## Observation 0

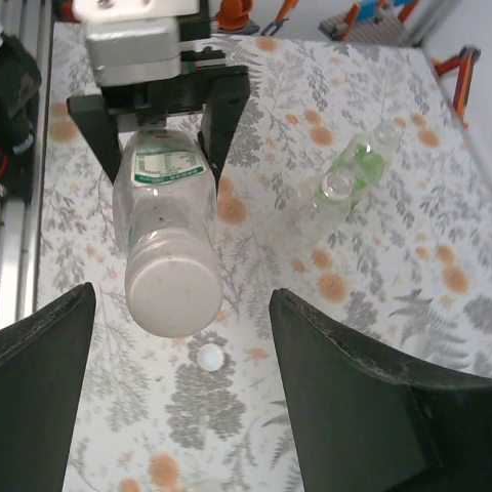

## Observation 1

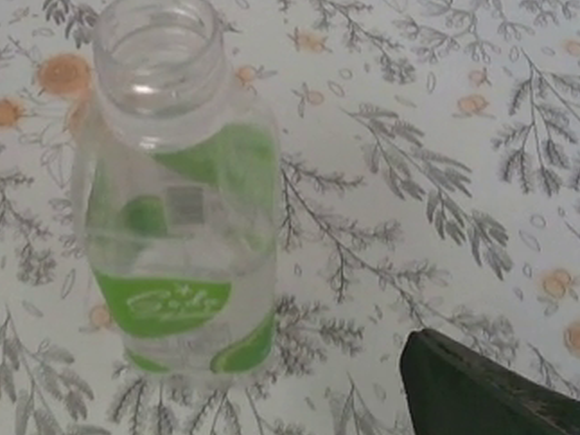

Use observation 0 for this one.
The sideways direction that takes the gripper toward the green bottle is right.
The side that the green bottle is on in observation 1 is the left.
